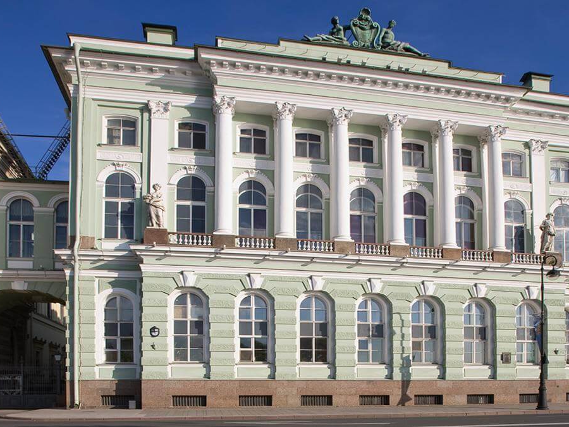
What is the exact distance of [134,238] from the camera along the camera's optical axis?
112 feet

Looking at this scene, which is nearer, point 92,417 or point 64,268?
point 92,417

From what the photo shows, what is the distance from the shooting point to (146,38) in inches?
1404

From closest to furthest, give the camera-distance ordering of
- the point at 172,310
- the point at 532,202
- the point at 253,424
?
the point at 253,424, the point at 172,310, the point at 532,202

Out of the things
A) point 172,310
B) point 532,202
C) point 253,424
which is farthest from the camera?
point 532,202

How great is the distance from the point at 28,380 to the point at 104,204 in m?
9.04

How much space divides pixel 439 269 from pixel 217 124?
11917 mm

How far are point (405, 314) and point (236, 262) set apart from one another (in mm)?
8098

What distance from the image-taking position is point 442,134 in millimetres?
37301

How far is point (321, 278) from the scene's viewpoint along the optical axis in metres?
34.7

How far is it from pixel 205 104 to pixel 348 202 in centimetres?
771

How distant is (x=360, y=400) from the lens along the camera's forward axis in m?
34.7

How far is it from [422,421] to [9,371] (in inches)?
779

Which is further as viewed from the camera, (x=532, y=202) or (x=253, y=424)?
(x=532, y=202)

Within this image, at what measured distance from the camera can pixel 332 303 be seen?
3492cm

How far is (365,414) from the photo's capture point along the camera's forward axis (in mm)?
29837

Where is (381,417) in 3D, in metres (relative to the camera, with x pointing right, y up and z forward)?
(3.54, -7.43, 29.10)

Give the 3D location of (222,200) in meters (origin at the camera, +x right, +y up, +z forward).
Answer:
(-2.65, 0.54, 34.17)

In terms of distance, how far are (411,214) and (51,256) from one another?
16.6m

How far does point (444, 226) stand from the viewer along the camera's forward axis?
121 ft

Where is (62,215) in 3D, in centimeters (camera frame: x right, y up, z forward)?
(-1006, -9, 3661)

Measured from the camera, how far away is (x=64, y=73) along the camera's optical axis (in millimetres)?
34780

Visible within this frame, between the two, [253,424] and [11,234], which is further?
[11,234]
